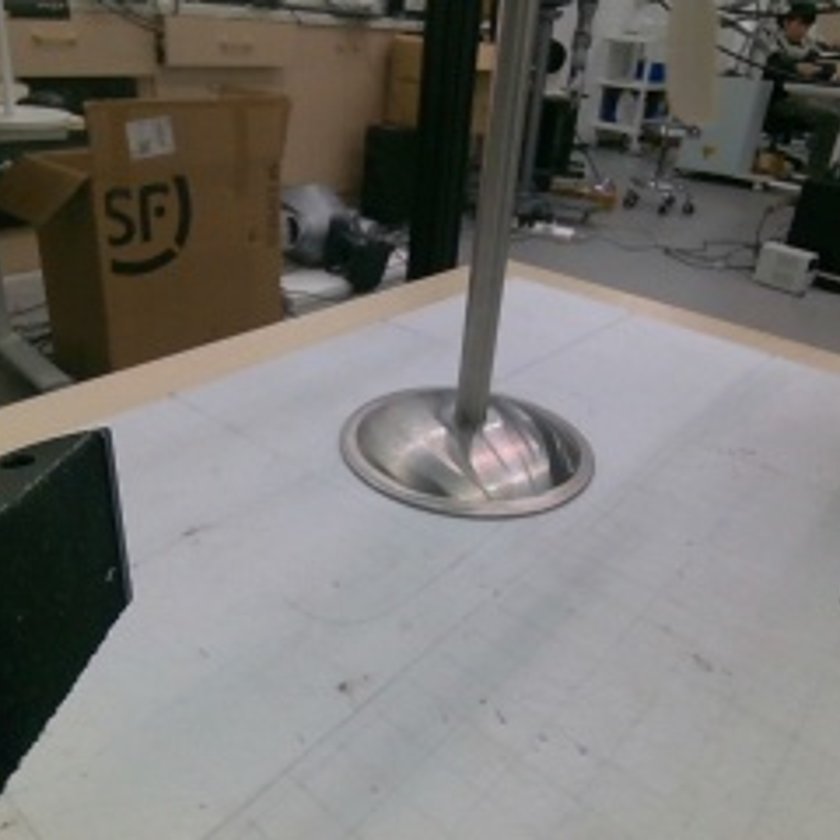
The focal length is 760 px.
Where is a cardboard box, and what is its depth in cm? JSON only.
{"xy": [148, 204], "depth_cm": 165.3}
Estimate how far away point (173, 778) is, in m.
0.250
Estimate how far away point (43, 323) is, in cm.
209.3
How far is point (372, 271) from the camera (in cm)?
262.7
